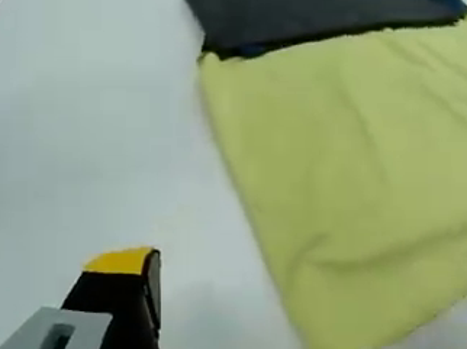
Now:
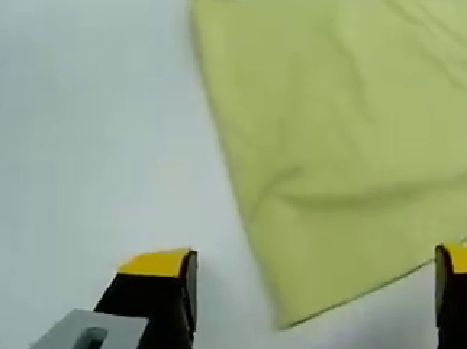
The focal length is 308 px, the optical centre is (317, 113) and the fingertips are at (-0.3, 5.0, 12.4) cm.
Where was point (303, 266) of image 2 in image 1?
[336, 323]
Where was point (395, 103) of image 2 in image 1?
[406, 154]
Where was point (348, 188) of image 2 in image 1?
[372, 247]
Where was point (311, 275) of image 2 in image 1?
[344, 330]
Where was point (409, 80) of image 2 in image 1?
[418, 127]
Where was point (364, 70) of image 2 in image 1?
[371, 122]
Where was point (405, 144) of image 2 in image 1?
[420, 194]
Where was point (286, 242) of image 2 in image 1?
[319, 304]
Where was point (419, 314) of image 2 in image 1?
[446, 345]
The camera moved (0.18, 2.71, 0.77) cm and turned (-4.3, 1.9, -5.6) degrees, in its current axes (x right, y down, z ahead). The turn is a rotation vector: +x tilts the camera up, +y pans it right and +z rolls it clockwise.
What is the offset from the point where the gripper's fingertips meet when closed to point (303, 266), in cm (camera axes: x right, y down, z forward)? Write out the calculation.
In image 1: (336, 323)
Lens distortion: too large to triangulate
Estimated depth ≈ 13.8 cm
Right of the camera ≈ -0.7 cm
Down from the camera ≈ 7.5 cm
From the fingertips = (right, down, depth) - fingertips = (-0.7, 7.5, 13.8) - (-0.3, 5.0, 12.4) = (-0.4, 2.5, 1.4) cm
If I closed now, would that point be between the fingertips? no
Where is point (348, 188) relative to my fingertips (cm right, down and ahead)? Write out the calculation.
In image 1: (372, 247)
Lens distortion: too large to triangulate
Estimated depth ≈ 16.7 cm
Right of the camera = (x - centre x) * depth / focal length = (348 - 317) * 16.7 / 308 = 1.7 cm
Down from the camera = (y - centre y) * depth / focal length = (188 - 113) * 16.7 / 308 = 4.1 cm
From the fingertips = (right, down, depth) - fingertips = (1.7, 4.1, 16.7) - (-0.3, 5.0, 12.4) = (2.0, -0.9, 4.3) cm
If I closed now, would that point be between the fingertips? no
